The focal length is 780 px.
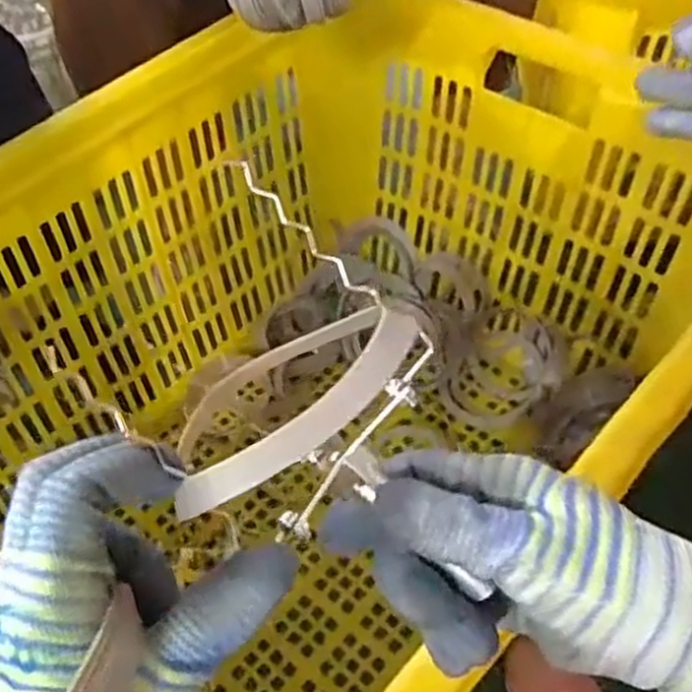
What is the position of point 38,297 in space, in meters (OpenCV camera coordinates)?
(-0.319, -0.050, 0.787)

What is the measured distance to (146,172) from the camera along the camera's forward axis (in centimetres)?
82.7

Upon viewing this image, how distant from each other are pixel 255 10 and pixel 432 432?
55.3 cm

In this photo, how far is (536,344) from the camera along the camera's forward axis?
101.7 cm

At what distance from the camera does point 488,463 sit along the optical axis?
0.961ft

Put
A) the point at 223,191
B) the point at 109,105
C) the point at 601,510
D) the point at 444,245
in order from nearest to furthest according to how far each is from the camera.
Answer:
the point at 601,510 < the point at 109,105 < the point at 223,191 < the point at 444,245

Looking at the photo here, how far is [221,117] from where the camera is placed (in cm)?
88.3

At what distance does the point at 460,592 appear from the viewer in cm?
29.1

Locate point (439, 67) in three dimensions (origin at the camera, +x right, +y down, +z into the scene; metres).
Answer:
(0.101, -0.309, 0.913)

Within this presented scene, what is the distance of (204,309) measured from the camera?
997mm

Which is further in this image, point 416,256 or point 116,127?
point 416,256

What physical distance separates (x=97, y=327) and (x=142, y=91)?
257mm

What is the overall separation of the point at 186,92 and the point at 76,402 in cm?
36.6

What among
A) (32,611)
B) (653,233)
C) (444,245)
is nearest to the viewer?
(32,611)

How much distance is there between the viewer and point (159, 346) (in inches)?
37.83

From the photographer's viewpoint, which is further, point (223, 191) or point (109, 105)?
point (223, 191)

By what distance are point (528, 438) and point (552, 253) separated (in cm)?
22.7

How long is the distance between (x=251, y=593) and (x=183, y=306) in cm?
75.6

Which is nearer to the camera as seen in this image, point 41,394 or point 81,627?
point 81,627

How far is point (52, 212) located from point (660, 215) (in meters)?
0.61

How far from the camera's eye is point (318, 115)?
1.03 metres

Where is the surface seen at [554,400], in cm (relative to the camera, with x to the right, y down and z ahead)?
(25.6, 6.9, 98.8)

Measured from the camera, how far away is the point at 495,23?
86.0 cm
